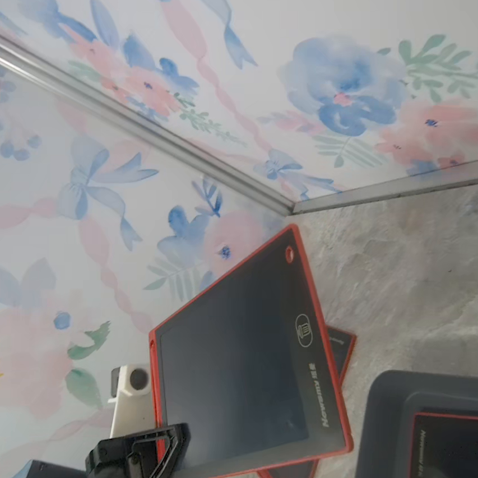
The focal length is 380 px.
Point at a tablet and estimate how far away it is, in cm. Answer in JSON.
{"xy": [240, 353], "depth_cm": 30.2}
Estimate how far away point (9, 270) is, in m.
0.63
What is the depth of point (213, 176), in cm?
78.0
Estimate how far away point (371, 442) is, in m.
0.37
